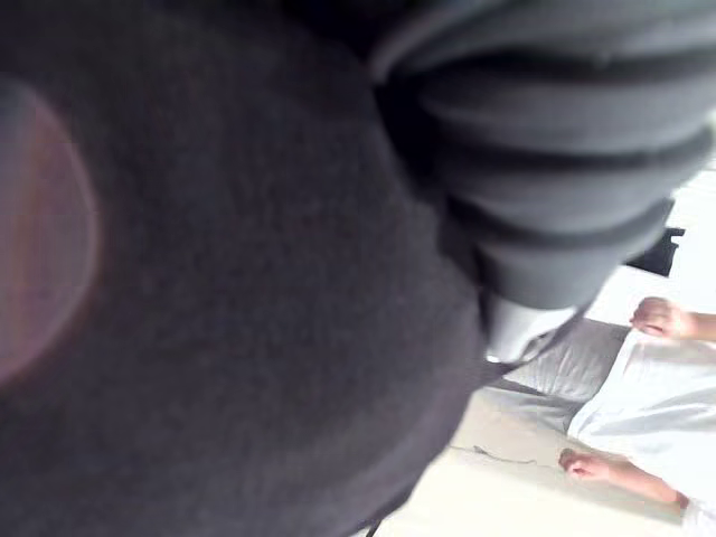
Looking at this photo, what's the depth of the spot at pixel column 76, row 104? Round it. Use a full sentence.
Answer: The distance between the lens and the spot at pixel column 76, row 104 is 5 cm.
the depth at the spot at pixel column 367, row 329? Round it. Use a full sentence.
Answer: From where the picture was taken, the spot at pixel column 367, row 329 is about 6 cm away.
Find the depth of the spot at pixel column 263, row 506. Round it. Use a full sentence.
Answer: Relative to the camera, the spot at pixel column 263, row 506 sits at a depth of 6 cm.
